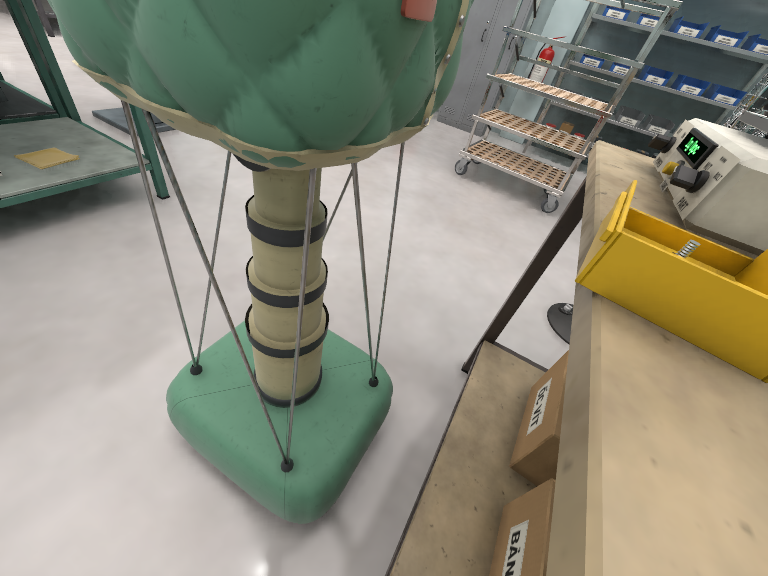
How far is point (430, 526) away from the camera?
659 mm

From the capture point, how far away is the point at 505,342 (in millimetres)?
1379

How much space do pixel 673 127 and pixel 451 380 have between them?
13.221 feet

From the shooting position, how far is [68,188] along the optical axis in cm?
128.6

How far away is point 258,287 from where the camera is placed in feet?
1.786

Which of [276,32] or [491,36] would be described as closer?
[276,32]

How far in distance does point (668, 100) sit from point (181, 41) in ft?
15.112

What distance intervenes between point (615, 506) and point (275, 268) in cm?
48.7

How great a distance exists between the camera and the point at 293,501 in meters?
0.678

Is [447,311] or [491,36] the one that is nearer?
[447,311]

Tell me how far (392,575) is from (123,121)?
2870 millimetres

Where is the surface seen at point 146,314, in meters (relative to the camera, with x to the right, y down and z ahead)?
(-0.851, 0.095, 1.128)

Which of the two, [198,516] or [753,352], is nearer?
[753,352]

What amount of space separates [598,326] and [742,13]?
4556 mm

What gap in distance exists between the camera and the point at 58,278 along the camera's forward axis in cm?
116.5

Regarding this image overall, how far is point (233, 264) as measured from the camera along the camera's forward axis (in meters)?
1.397

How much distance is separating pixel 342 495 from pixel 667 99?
455.0cm

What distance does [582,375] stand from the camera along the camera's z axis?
7.77 inches

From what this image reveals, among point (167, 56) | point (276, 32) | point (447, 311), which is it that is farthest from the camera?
point (447, 311)

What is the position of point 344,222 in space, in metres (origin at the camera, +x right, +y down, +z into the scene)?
(-0.229, -0.380, 1.825)

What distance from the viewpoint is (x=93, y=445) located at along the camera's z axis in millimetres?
816

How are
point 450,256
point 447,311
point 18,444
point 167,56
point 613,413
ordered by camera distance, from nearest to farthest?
1. point 613,413
2. point 167,56
3. point 18,444
4. point 447,311
5. point 450,256

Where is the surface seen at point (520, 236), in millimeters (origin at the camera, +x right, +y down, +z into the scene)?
(924, -349, 2131)
